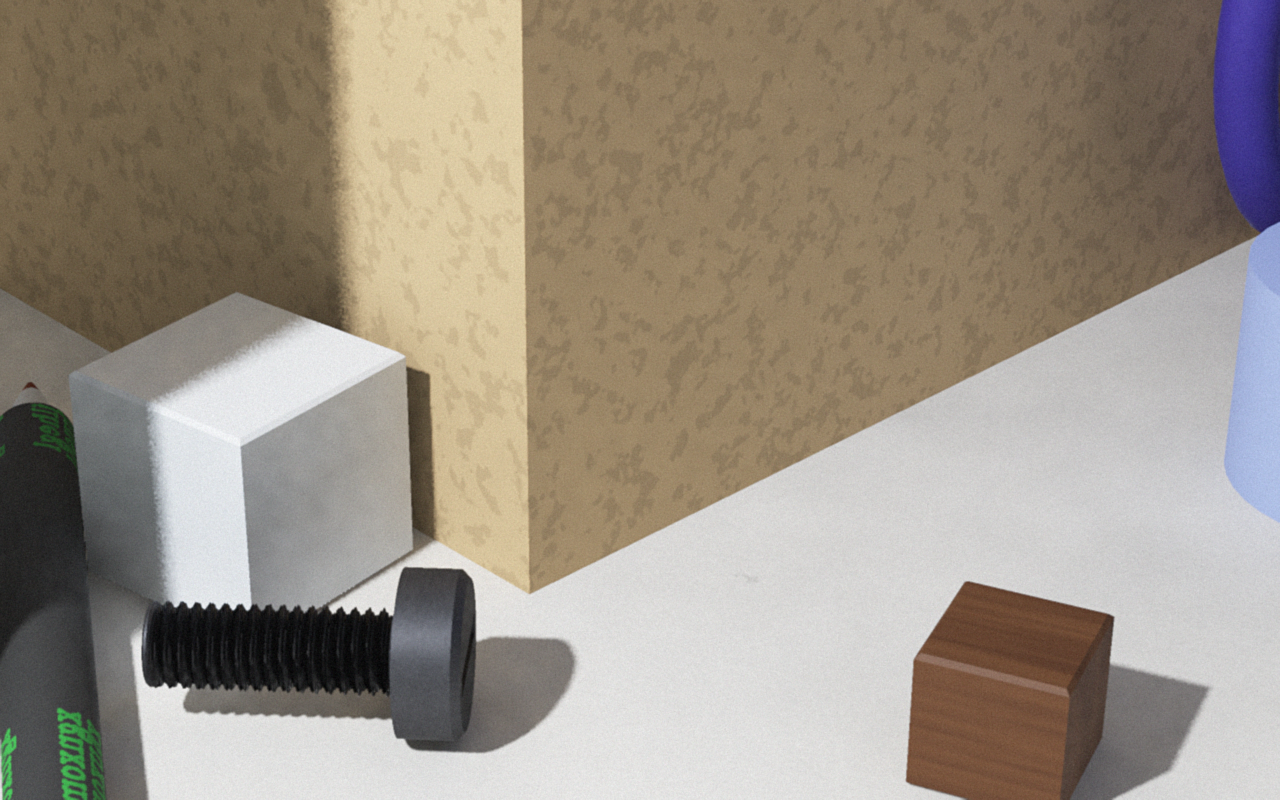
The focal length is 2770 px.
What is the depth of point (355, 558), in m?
0.400
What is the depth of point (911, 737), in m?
0.357
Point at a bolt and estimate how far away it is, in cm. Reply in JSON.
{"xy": [333, 650], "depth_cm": 36.2}
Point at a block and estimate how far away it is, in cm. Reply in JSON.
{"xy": [243, 459], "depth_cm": 37.4}
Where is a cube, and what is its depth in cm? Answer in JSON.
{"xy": [1008, 696], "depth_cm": 34.8}
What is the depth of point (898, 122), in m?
0.424
